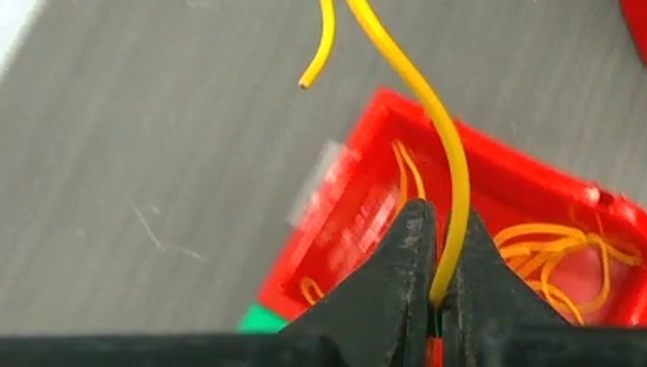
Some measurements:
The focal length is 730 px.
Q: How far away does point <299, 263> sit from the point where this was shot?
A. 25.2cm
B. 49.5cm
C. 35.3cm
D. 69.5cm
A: C.
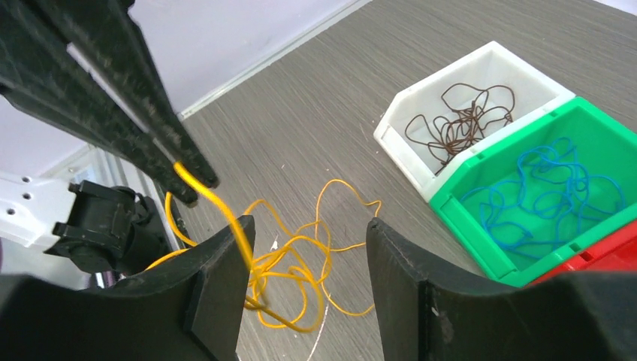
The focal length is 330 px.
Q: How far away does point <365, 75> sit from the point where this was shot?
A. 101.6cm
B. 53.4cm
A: B.
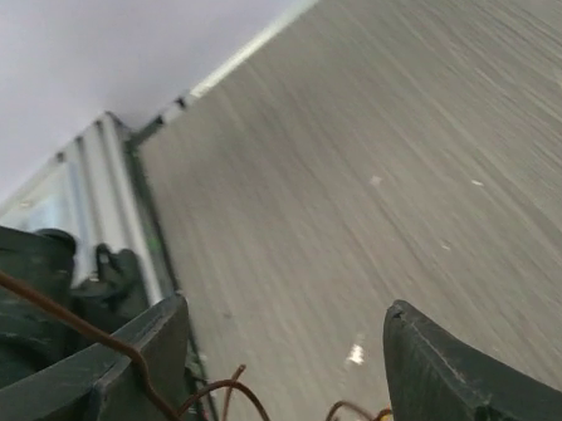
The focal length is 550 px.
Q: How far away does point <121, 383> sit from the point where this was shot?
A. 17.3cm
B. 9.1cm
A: B.
